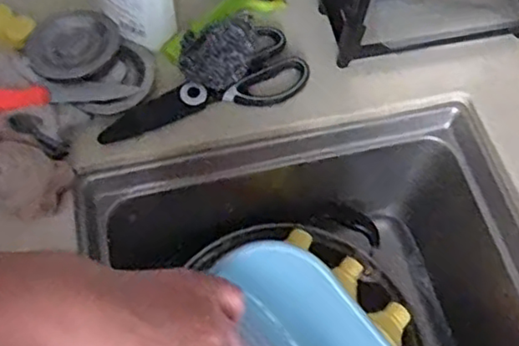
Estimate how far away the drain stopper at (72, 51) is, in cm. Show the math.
Edges: (22, 47), (120, 47)
True size: about 9.0 cm
Apparent size = 120 - 22 = 98 px
Focal length: about 630 px
Distance from the camera = focal length * true size / apparent size = 630 * 9.0 / 98 = 57.9 cm
